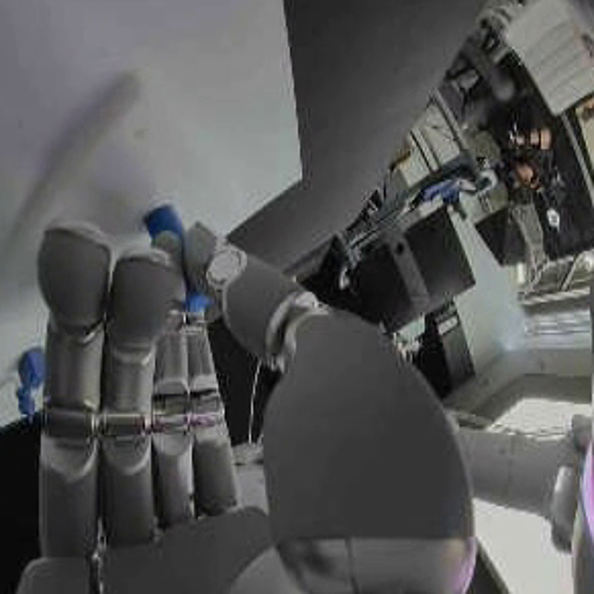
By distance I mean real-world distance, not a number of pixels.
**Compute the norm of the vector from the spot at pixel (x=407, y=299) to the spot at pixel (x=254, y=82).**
Roughly 118.3 centimetres.

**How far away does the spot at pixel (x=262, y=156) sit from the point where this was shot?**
Roughly 15.1 centimetres.

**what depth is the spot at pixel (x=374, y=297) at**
Roughly 124.6 centimetres.

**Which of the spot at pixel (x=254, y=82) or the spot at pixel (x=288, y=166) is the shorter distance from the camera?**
The spot at pixel (x=254, y=82).

